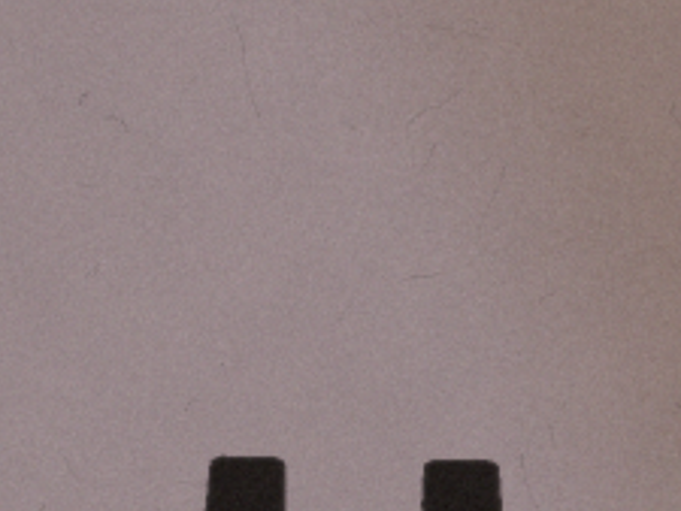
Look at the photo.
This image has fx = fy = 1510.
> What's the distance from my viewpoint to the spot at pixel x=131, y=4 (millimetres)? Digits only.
296
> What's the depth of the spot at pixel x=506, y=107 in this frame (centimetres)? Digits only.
30.9
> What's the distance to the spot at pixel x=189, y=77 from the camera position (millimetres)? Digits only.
303
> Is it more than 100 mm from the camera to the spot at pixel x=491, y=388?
yes
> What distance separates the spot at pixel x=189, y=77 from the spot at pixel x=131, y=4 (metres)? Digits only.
0.019
